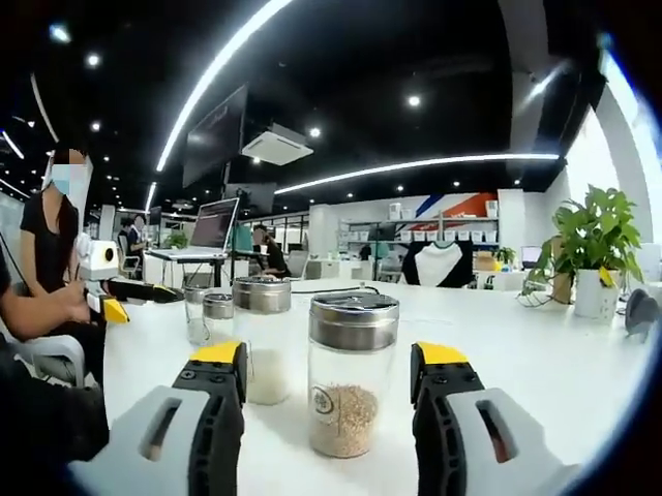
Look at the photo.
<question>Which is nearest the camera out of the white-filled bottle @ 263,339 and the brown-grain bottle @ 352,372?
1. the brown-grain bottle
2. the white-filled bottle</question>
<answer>1</answer>
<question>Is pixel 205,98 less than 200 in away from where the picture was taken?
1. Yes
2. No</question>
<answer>1</answer>
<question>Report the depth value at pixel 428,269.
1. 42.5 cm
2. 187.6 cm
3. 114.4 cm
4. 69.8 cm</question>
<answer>3</answer>
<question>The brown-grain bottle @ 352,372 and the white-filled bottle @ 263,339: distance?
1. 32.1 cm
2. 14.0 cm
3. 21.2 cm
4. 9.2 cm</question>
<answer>4</answer>
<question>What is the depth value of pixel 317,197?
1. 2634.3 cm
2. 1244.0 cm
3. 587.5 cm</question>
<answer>3</answer>
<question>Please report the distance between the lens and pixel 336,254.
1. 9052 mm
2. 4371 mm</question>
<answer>2</answer>
